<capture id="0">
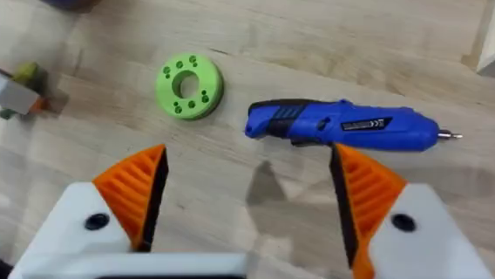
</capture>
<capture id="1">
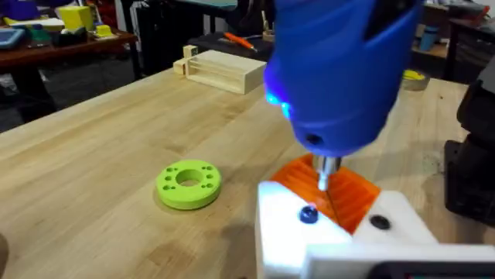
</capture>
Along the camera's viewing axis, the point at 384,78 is 10.4 cm out.
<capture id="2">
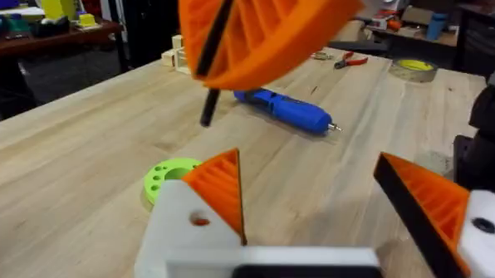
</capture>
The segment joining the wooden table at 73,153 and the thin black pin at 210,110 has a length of 38.5 cm.
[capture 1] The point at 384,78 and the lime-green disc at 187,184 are 34.2 cm apart.
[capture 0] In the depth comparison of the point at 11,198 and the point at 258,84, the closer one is the point at 258,84.
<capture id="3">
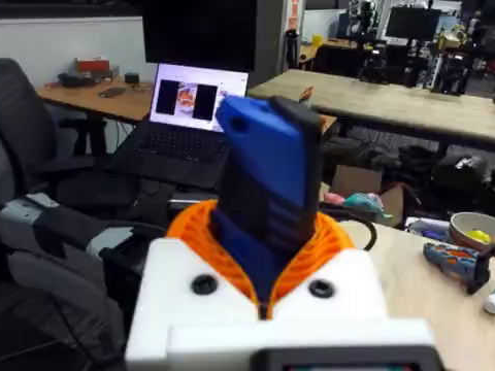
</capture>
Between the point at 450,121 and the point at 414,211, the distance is 109.7 cm.
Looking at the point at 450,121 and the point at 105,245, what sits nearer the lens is the point at 105,245.
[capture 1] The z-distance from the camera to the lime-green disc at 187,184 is 40.7 cm.
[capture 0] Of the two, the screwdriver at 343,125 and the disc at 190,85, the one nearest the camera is the screwdriver.
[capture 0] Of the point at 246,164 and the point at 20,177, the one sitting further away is the point at 20,177.
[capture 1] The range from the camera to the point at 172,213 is 36.7 cm.
